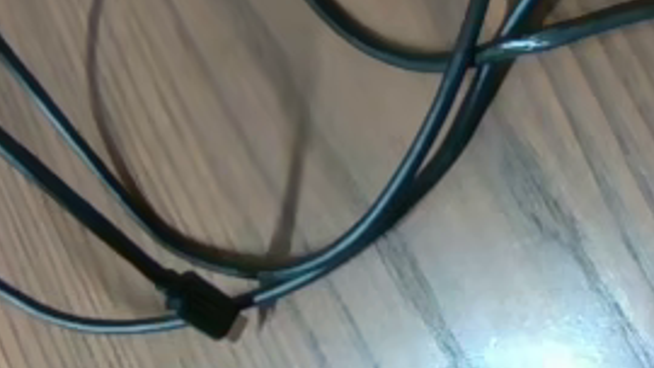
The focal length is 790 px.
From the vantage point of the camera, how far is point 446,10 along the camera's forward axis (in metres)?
0.203

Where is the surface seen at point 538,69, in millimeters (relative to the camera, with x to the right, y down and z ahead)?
(51, -28, 188)

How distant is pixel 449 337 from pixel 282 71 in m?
0.089

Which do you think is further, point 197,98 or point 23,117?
point 23,117

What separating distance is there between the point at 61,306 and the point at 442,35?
0.160 m

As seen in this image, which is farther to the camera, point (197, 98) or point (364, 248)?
point (197, 98)

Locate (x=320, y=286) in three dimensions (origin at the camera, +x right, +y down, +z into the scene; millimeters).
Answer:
(-1, 29, 222)

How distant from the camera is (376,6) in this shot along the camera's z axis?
0.703 feet

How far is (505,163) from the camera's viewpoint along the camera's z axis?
192mm

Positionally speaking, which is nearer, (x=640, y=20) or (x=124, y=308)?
(x=640, y=20)

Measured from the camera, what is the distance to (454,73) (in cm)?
19.2

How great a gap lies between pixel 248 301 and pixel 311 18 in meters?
0.081

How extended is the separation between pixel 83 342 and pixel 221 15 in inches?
4.58

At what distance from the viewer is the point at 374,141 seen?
0.213m

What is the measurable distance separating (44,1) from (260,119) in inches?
3.81

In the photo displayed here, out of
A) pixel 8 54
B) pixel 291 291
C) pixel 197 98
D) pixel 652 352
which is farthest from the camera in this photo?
pixel 8 54

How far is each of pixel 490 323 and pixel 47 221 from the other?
161mm

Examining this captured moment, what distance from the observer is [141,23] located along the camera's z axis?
0.260 m

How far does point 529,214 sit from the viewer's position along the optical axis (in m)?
0.188

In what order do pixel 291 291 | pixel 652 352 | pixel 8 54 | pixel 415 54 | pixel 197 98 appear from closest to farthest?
pixel 652 352 < pixel 415 54 < pixel 291 291 < pixel 197 98 < pixel 8 54

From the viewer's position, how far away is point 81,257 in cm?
27.4

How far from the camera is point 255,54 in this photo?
0.236 meters

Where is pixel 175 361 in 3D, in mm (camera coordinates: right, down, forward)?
(-46, 55, 251)
